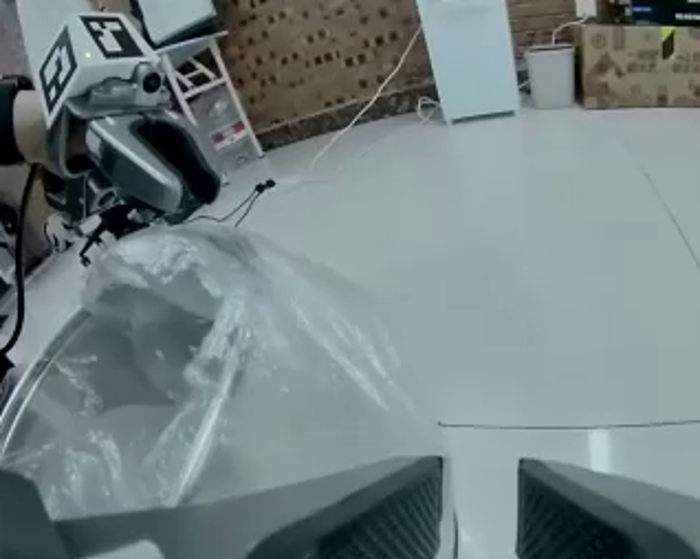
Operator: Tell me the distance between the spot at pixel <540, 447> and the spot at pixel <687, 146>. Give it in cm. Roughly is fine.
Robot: 92 centimetres.
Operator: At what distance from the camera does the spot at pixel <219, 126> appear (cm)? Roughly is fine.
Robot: 193 centimetres.
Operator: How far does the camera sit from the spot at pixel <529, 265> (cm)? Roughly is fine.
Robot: 49 centimetres.
